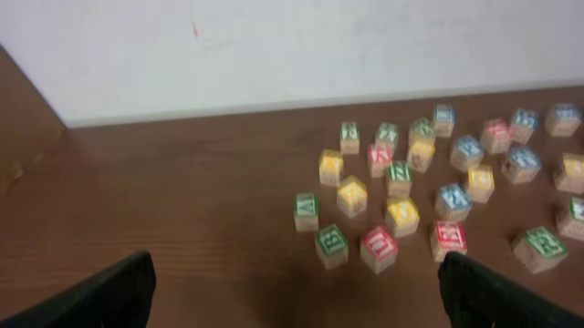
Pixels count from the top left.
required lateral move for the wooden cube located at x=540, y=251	Right
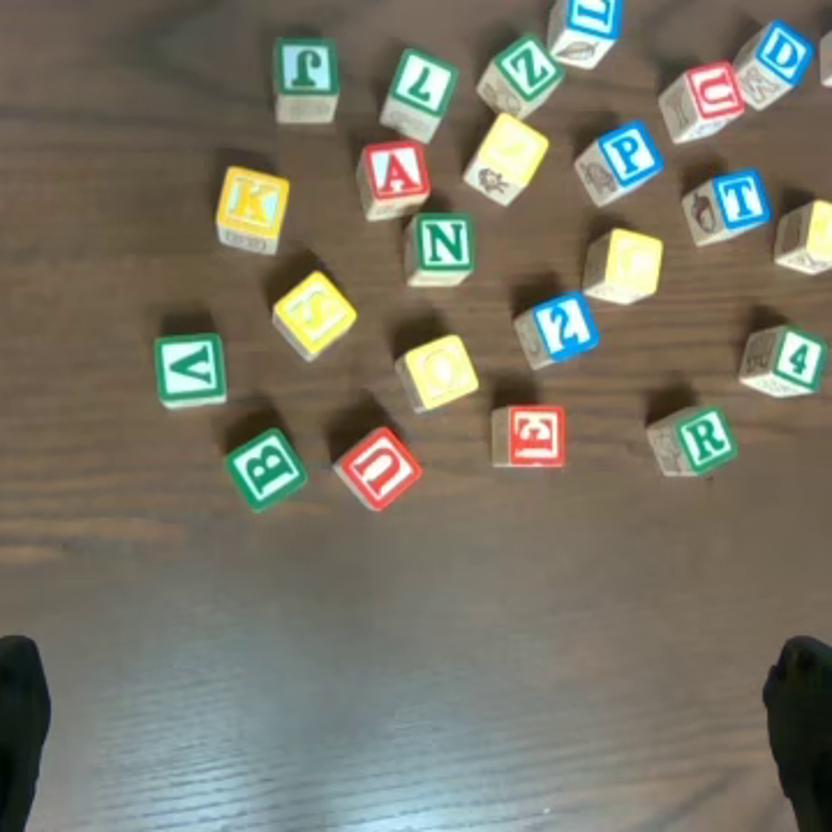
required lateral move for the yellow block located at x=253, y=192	Left
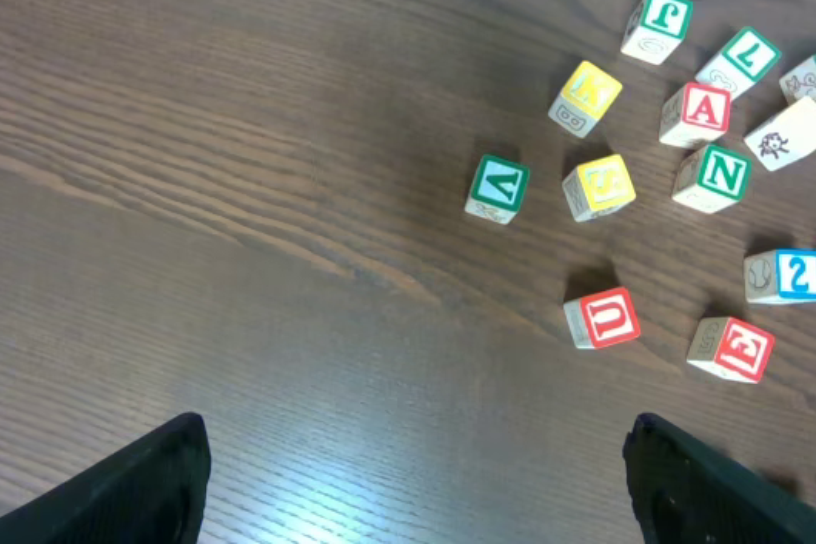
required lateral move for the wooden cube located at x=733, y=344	Right
